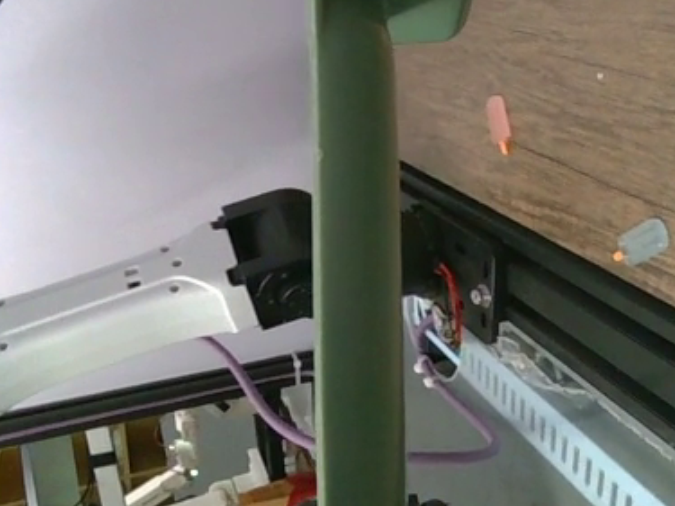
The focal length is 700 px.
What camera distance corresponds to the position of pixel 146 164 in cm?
74.5

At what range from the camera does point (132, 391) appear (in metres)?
0.82

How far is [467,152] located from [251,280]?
0.536 ft

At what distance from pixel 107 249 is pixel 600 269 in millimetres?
565

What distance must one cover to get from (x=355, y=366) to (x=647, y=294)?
285 mm

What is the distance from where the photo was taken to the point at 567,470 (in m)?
0.40

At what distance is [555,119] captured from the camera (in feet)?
1.20

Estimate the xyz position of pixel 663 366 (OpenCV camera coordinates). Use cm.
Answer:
(14.7, 5.1, 30.9)

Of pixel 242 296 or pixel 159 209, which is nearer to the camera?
pixel 242 296

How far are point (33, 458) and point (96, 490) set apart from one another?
0.10m

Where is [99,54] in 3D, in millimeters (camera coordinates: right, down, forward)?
(-229, -191, 693)

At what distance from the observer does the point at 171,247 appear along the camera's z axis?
0.47 meters

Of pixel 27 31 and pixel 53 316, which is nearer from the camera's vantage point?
pixel 53 316

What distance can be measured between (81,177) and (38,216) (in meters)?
0.06

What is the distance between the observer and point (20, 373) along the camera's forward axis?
43.8cm

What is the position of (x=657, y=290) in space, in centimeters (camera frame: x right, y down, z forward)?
(14.4, 1.7, 31.0)

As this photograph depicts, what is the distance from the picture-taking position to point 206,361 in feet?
2.79

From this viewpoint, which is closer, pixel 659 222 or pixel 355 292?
pixel 355 292

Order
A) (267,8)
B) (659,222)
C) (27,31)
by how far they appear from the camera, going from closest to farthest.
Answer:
(659,222) < (27,31) < (267,8)

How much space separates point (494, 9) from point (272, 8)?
1.249 feet

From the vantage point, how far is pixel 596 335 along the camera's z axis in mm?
353

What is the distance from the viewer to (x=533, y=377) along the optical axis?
16.27 inches

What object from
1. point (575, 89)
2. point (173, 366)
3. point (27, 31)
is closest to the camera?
point (575, 89)
